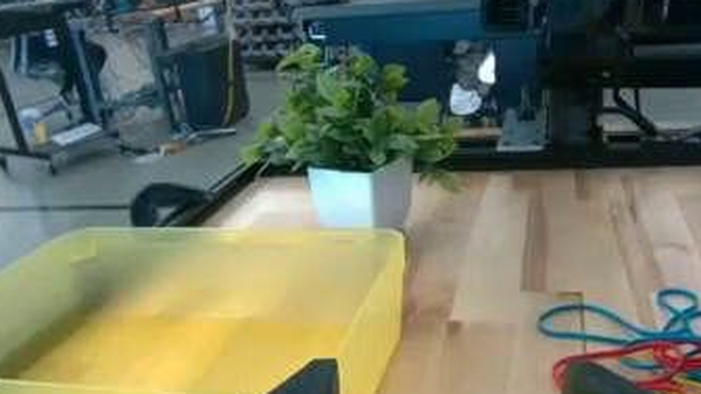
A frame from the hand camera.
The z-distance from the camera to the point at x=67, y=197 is 263 centimeters.
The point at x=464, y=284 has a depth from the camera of 44 centimeters.
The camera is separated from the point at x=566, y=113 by 67 centimeters.
